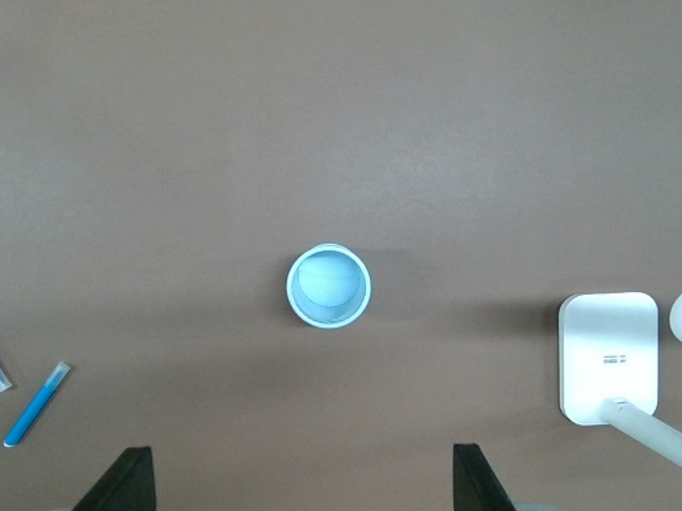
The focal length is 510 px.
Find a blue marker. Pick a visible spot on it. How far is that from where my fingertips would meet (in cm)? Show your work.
Where the fingertips would meet: at (304, 454), depth ≈ 16.4 cm
Blue marker: at (43, 395), depth ≈ 65.2 cm
Ahead = object depth − fingertip depth = 65.2 − 16.4 = 48.8 cm
Right of the fingertips ≈ -37.0 cm
Down from the fingertips ≈ 10.3 cm
Distance = √(ahead² + right² + down²) = √(48.8² + (-37.0)² + 10.3²) = 62.1 cm
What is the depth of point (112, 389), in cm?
66.1
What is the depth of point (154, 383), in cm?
66.0
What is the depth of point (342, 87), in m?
0.62
